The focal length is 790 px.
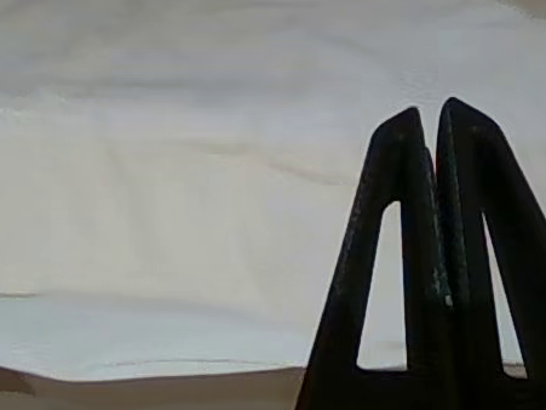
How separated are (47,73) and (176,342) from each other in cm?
23.6

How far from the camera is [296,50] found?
1.696ft

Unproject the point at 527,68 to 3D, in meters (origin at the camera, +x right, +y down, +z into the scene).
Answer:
(0.164, -0.087, 0.487)

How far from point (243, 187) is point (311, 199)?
0.047 meters

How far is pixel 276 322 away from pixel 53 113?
227 millimetres

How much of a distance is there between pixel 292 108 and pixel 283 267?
0.135 m

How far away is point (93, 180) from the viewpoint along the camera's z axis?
1.876 feet

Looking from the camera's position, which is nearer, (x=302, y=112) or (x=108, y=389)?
(x=302, y=112)

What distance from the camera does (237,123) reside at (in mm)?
514

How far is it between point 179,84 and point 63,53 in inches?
3.50

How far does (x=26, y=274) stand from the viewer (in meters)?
0.661

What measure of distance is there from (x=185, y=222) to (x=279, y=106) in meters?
0.124

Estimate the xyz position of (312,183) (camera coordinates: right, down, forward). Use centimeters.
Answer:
(2.9, -1.4, 52.5)

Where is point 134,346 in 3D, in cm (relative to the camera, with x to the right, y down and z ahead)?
(-10.8, 11.3, 66.2)

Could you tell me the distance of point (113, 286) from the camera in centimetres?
64.9

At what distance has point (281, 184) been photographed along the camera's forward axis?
0.532 m

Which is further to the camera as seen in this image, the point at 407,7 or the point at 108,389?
the point at 108,389

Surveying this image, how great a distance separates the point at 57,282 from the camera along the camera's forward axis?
0.660m

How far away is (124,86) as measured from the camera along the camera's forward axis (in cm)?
53.4

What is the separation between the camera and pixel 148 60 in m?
0.538
